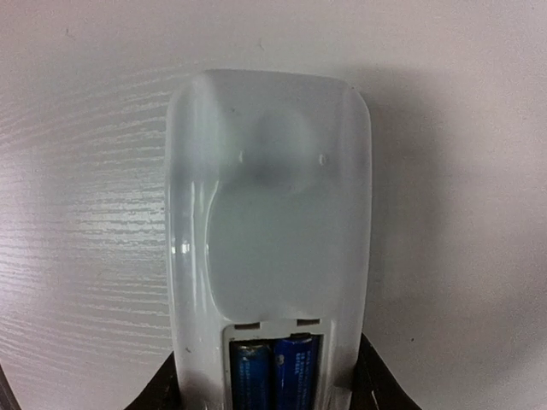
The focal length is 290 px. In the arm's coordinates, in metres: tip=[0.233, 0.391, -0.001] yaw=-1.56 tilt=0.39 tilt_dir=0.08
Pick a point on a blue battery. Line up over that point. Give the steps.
Blue battery: at (295, 354)
Where the gripper would land: (265, 355)
Error right in the picture: about 0.008 m
Error up in the picture: about 0.017 m
Picture right, in the arm's axes = (cos(yaw), sin(yaw)) = (cos(-1.56), sin(-1.56)) = (0.011, -1.000)
Picture up, in the arm's axes = (-sin(yaw), cos(yaw)) = (1.000, 0.011)
Move = error right * picture right + error up * picture up = 0.008 * (0.011, -1.000) + 0.017 * (1.000, 0.011) = (0.017, -0.008) m
Goal = tip + move = (0.233, 0.391) + (0.017, -0.008) = (0.250, 0.383) m
Length of the move = sqrt(0.017^2 + (-0.008)^2) = 0.019 m
Lined up before the move (within 0.02 m)? 0.019 < 0.02, so yes
